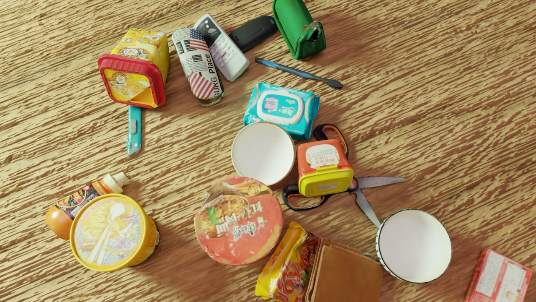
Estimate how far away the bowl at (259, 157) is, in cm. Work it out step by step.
Endpoints: (231, 153), (295, 153)
Real size ≈ 11.6 cm
Apparent size = 295 - 231 = 64 px
Focal length ≈ 380 px
Depth = focal length · real size / apparent size = 380 · 11.6 / 64 = 68.9 cm
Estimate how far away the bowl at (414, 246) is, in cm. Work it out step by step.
Endpoints: (375, 246), (451, 246)
Real size ≈ 12.6 cm
Apparent size = 451 - 375 = 76 px
Depth = focal length · real size / apparent size = 380 · 12.6 / 76 = 63.0 cm
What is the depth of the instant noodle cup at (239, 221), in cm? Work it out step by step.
Endpoints: (194, 221), (283, 221)
Real size ≈ 14.8 cm
Apparent size = 283 - 194 = 89 px
Depth = focal length · real size / apparent size = 380 · 14.8 / 89 = 63.2 cm
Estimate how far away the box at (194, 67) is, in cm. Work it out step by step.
Endpoints: (183, 27), (213, 105)
Real size ≈ 16.1 cm
Apparent size = √((213 - 183)² + (105 - 27)²) = 84 px
Depth = focal length · real size / apparent size = 380 · 16.1 / 84 = 72.8 cm
